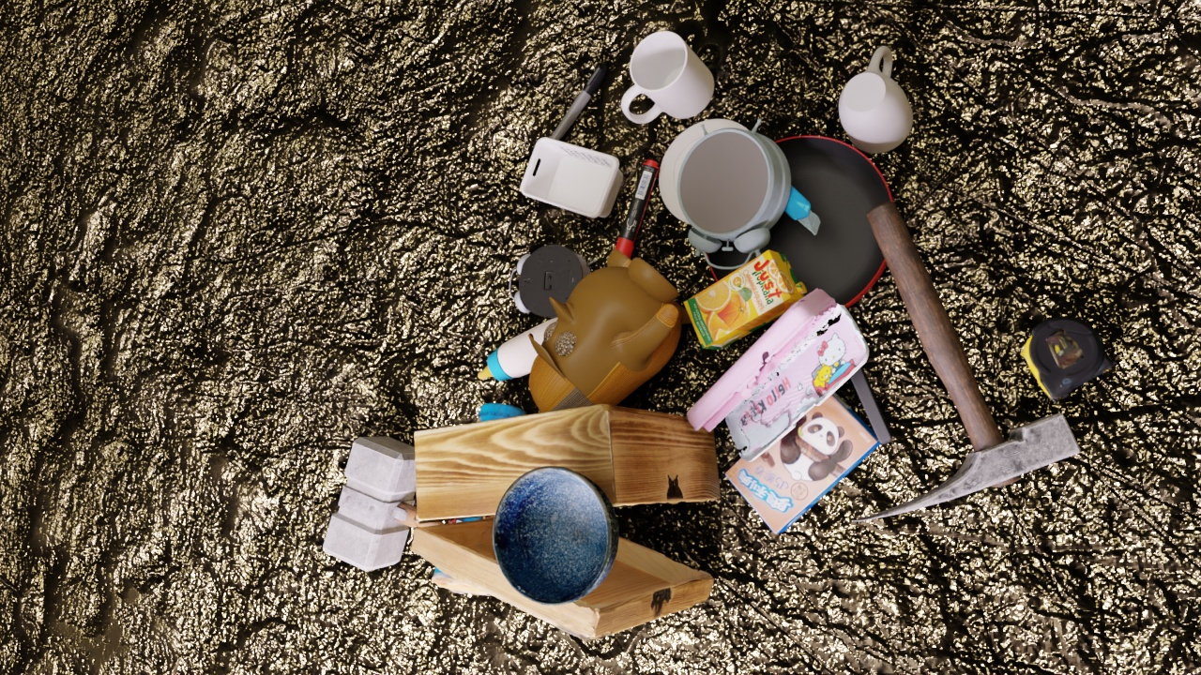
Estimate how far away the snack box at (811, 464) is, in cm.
94.1
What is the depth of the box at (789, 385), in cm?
89.6
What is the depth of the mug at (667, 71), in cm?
104.9
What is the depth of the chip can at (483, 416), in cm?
106.7
